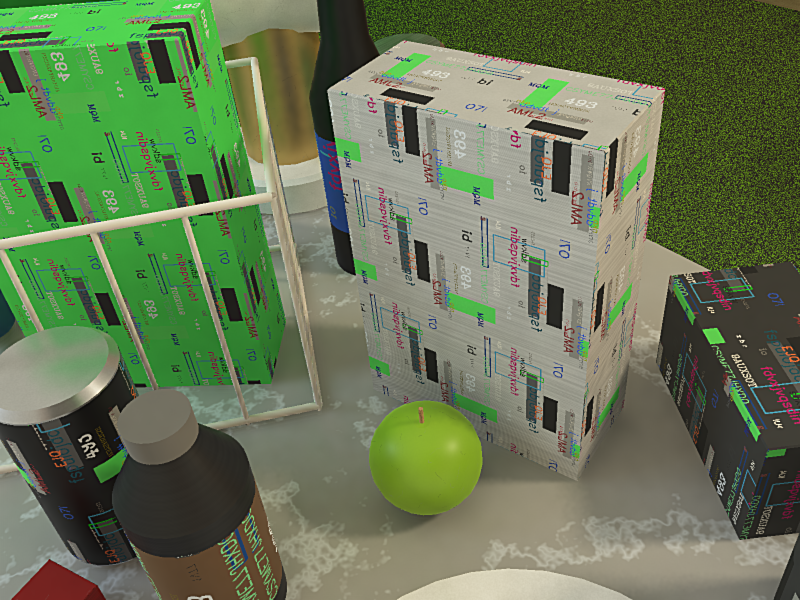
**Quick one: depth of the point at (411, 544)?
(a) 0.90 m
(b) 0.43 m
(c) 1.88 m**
b

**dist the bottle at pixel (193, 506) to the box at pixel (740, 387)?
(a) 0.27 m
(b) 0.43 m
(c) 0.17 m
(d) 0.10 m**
a

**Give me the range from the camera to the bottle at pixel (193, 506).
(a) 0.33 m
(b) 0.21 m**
a

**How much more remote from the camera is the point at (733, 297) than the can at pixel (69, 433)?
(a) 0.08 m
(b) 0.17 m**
a

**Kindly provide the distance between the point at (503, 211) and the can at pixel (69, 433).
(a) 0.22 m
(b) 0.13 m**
a

